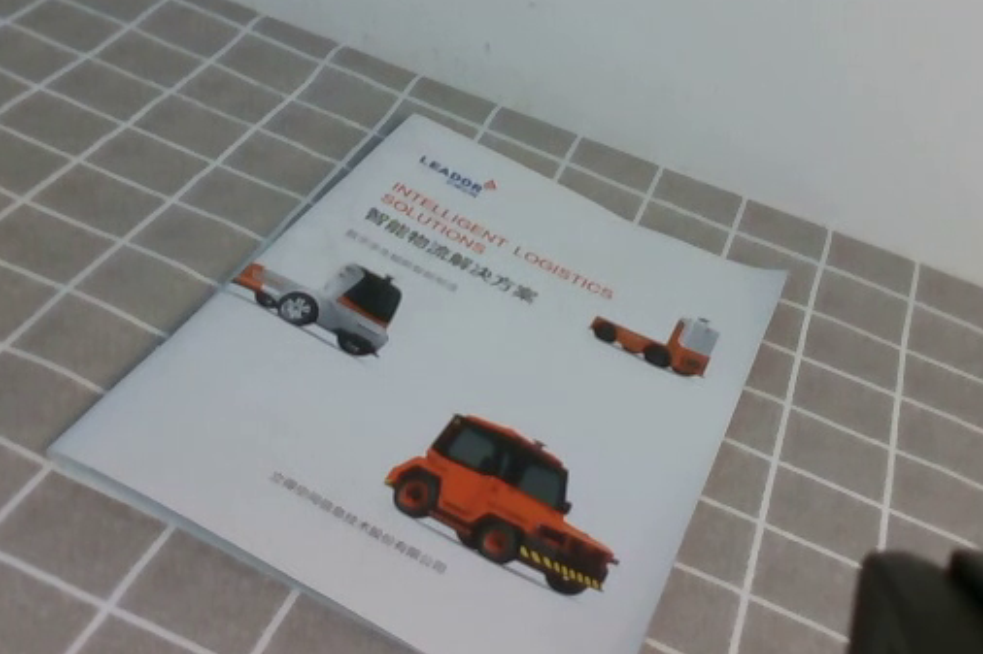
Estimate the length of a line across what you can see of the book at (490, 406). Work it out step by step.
Physical span ≈ 21.9 cm
Edge pixels: (235, 273), (693, 512)
Span in the image = √((693 - 235)² + (512 - 273)²) = 517 px
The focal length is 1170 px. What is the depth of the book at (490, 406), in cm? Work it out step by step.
Depth = focal length × physical span / span in the image = 1170 × 21.9 / 517 = 49.6 cm
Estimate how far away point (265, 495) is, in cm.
42.7
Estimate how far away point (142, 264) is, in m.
0.51
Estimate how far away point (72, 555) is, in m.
0.39
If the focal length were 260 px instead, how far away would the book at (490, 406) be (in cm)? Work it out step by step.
Depth = focal length × physical span / span in the image = 260 × 21.9 / 517 = 11.0 cm
